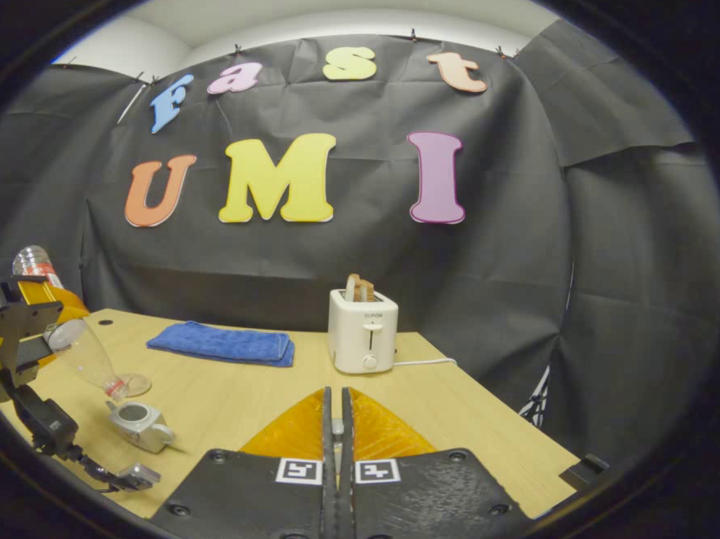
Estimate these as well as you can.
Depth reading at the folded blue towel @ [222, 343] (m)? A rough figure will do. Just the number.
0.55

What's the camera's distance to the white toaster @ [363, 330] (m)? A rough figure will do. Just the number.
0.50

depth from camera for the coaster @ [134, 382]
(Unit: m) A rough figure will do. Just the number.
0.30

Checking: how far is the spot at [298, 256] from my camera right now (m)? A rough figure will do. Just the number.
0.73

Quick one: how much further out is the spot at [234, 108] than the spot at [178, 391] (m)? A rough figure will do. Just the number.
0.38

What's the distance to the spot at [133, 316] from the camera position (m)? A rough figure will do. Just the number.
0.66

